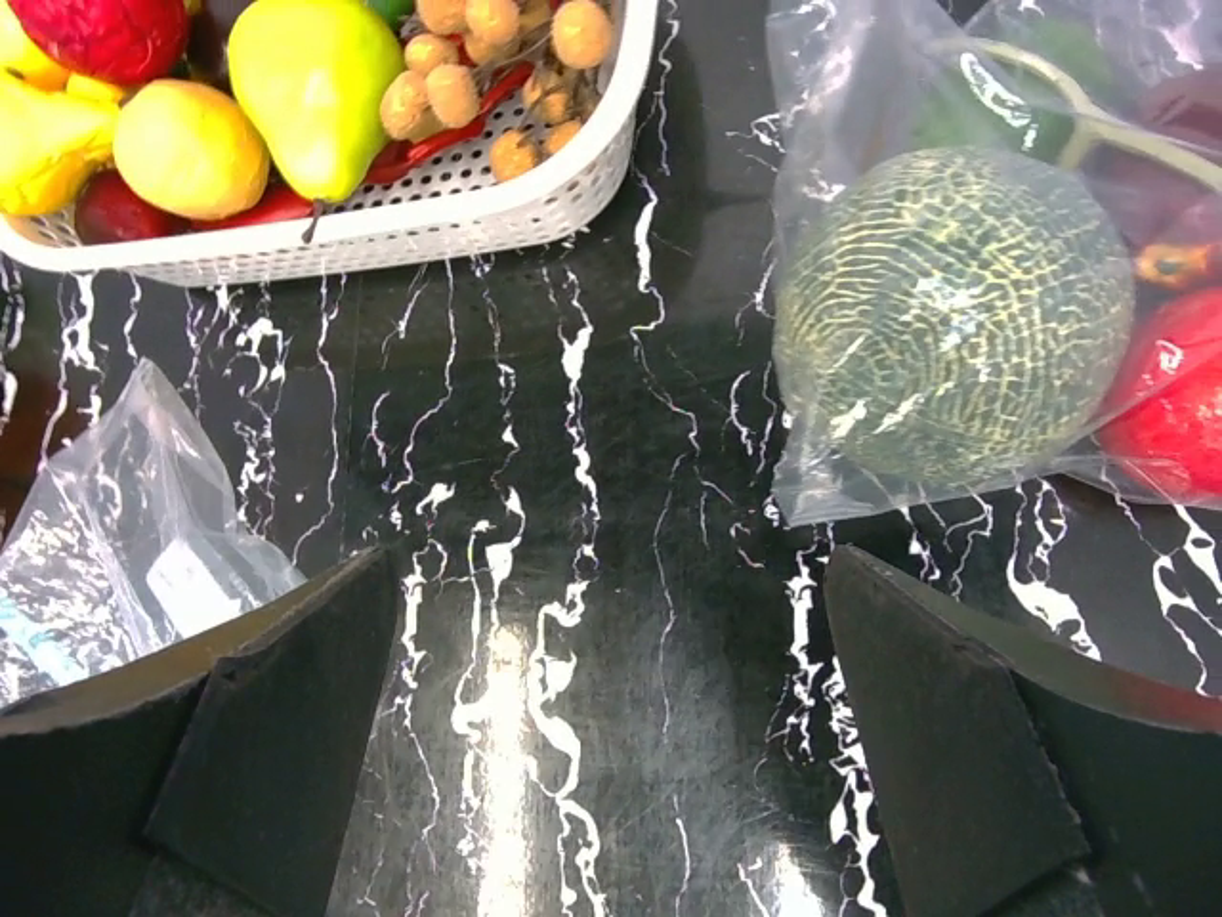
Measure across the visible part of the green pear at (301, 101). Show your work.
Physical size ~ 6.3 cm
Edges: (237, 101), (380, 101)
Apparent size = 380 - 237 = 143 px
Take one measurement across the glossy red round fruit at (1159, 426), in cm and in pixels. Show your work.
Physical size ~ 6.7 cm
Edges: (1159, 310), (1159, 493)
Apparent size = 493 - 310 = 183 px
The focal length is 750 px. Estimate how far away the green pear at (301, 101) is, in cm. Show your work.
Depth = focal length * physical size / apparent size = 750 * 6.3 / 143 = 33.0 cm
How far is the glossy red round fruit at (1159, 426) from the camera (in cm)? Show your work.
Depth = focal length * physical size / apparent size = 750 * 6.7 / 183 = 27.5 cm
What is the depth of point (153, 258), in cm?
34.6
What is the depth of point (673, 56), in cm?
39.5
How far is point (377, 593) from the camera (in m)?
0.135
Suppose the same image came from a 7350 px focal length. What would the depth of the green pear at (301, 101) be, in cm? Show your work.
Depth = focal length * physical size / apparent size = 7350 * 6.3 / 143 = 323.8 cm
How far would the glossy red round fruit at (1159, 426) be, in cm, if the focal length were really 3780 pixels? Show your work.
Depth = focal length * physical size / apparent size = 3780 * 6.7 / 183 = 138.4 cm
